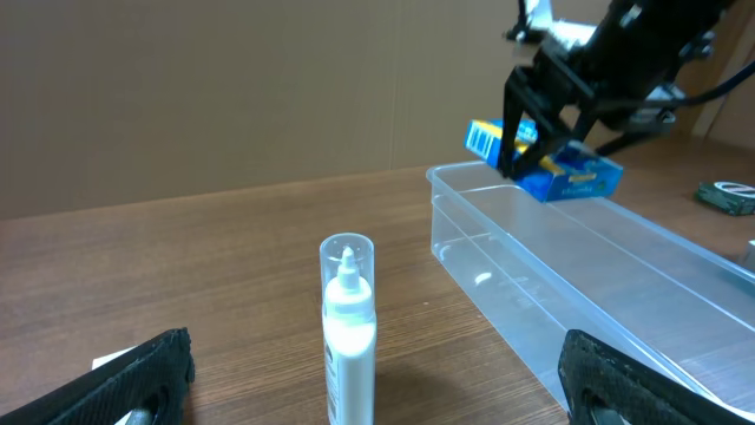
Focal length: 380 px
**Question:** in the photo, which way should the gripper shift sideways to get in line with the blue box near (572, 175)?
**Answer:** right

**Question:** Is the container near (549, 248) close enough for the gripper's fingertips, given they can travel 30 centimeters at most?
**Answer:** no

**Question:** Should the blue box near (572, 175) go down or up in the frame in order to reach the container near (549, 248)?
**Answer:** down

